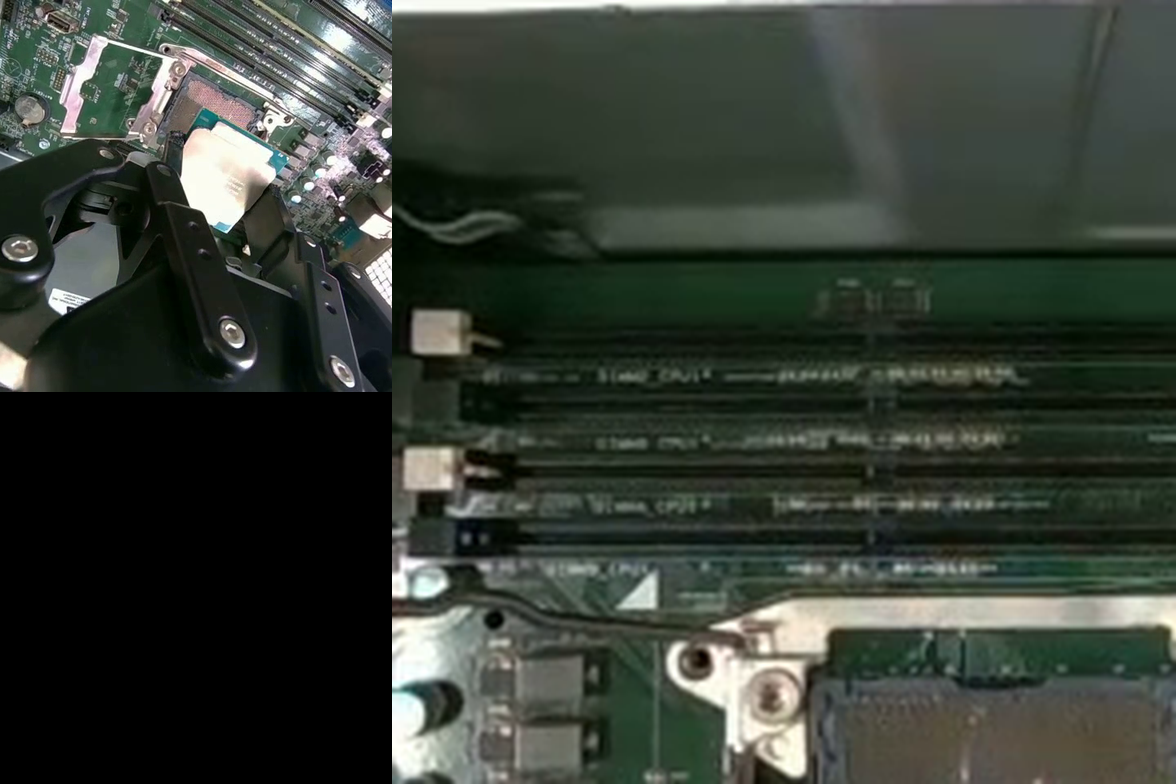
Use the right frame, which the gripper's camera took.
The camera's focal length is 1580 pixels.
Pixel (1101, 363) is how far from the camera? about 9.6 in
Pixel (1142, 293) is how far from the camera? about 9.6 in
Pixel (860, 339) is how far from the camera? about 9.8 in
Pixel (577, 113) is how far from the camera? about 7.3 in
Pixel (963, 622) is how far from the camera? about 9.5 in
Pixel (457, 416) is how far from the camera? about 9.4 in
